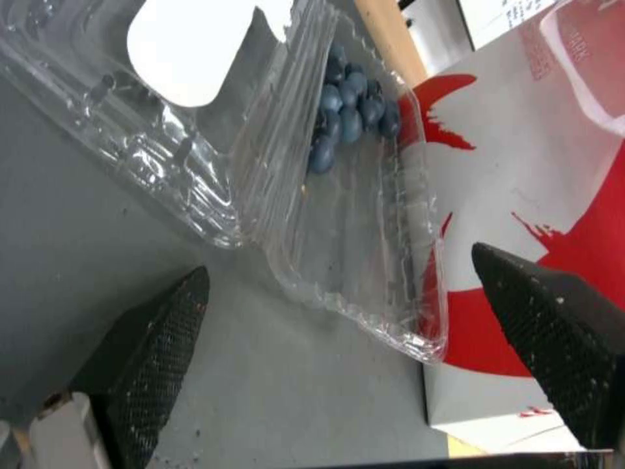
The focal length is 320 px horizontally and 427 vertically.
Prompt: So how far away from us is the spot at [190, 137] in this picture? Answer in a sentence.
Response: In this image, the depth of the spot at [190, 137] is roughly 13.2 cm.

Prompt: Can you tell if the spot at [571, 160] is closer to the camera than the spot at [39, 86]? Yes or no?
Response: no

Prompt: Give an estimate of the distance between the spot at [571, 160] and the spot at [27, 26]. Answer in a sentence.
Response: The spot at [571, 160] and the spot at [27, 26] are 28.9 cm apart.

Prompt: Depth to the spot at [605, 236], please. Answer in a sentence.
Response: Looking through the camera, the spot at [605, 236] is about 19.7 cm away.

